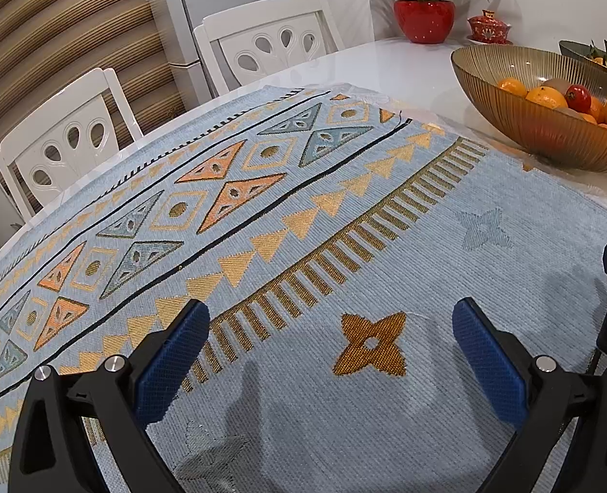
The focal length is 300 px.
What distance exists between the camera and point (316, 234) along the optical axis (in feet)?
0.63

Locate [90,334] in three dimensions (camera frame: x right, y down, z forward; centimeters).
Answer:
(-15.9, 6.9, 17.4)

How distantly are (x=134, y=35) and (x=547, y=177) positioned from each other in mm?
1822

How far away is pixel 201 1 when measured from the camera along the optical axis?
2.470 feet

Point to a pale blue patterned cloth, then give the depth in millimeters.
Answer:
(377, 257), 170 millimeters

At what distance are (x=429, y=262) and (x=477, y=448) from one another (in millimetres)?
105

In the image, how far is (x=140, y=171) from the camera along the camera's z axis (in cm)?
31.4

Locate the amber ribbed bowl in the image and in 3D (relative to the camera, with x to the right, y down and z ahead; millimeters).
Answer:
[565, 141], at (189, -72, 144)

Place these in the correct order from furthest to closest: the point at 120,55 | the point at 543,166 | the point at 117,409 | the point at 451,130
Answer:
the point at 120,55, the point at 451,130, the point at 543,166, the point at 117,409

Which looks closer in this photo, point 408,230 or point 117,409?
point 117,409

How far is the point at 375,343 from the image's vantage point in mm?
137

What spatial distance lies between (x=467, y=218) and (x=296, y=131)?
18.9 centimetres

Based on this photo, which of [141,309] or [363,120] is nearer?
[141,309]

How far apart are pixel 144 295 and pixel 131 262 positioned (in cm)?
4.4

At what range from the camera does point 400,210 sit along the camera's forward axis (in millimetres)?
190

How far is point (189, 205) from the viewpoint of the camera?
0.810 ft

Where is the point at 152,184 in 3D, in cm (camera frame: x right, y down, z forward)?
(-16.0, -6.1, 28.2)

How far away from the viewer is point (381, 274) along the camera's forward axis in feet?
0.53

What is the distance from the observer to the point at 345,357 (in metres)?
0.14
